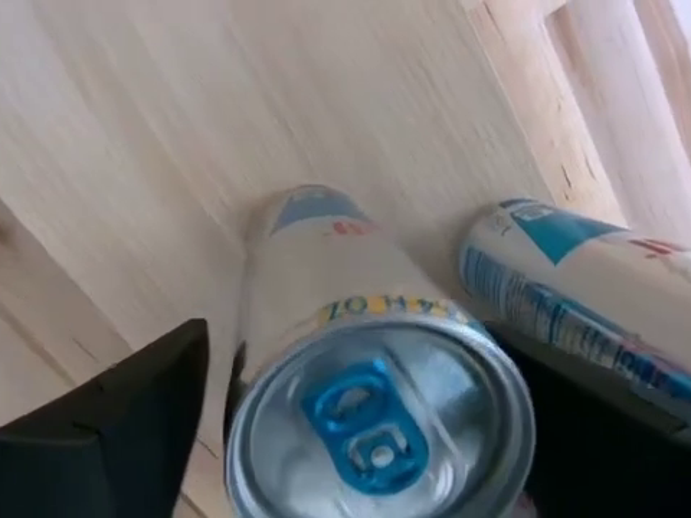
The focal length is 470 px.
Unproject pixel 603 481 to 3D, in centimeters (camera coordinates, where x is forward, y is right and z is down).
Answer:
(7.1, 3.7, 3.2)

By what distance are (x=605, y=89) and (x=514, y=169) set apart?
92 millimetres

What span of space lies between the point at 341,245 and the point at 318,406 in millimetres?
43

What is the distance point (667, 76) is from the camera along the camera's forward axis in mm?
257

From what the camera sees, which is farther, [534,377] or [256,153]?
[256,153]

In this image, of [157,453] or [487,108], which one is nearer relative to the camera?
[157,453]

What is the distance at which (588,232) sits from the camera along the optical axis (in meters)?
0.157

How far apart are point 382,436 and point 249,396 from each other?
0.023 meters

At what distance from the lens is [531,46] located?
0.240 metres

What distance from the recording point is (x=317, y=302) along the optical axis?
79 millimetres

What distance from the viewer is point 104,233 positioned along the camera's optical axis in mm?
188

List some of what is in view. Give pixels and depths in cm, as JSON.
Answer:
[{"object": "pale can", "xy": [380, 419], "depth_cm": 7.6}]

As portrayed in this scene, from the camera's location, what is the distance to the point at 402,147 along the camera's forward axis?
19.8 cm

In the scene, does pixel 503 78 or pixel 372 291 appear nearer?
pixel 372 291

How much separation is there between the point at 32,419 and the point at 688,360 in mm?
124

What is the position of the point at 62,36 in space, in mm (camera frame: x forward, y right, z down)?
(165, -106, -83)

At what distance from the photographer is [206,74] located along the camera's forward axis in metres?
0.177

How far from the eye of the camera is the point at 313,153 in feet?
0.633
